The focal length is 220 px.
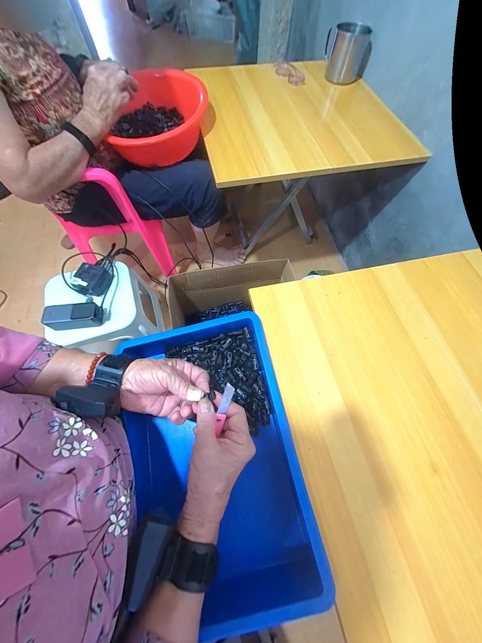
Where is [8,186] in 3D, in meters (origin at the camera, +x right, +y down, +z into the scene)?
(-0.491, -0.286, 0.473)

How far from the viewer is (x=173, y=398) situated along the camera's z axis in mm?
337

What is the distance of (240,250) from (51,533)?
1008 mm

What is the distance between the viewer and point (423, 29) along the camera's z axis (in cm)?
57.8

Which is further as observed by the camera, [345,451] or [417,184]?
[417,184]

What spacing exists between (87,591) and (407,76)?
1.18m

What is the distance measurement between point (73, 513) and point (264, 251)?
1074mm

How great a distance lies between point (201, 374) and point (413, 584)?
35.7 centimetres

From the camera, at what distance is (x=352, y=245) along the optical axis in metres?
1.02

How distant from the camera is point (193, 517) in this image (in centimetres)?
24.6

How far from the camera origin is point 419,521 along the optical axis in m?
0.29

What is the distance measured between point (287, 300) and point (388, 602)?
1.306 feet

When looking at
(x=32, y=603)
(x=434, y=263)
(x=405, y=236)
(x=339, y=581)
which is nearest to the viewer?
(x=32, y=603)

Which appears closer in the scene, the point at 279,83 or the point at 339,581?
the point at 339,581

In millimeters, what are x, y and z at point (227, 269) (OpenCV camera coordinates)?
(-42, -159, 686)

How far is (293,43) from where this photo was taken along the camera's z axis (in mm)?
1143

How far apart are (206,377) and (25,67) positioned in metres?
0.74

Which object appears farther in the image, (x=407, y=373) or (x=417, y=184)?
(x=417, y=184)

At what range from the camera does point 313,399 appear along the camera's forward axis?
33.9 centimetres

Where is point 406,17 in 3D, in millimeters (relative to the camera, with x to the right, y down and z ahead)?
(443, -814, 599)

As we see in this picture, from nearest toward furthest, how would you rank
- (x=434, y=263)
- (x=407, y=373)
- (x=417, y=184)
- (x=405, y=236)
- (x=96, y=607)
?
(x=96, y=607)
(x=407, y=373)
(x=434, y=263)
(x=417, y=184)
(x=405, y=236)

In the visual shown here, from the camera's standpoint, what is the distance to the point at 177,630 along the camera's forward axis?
0.21m

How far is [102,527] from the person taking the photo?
21.6 cm
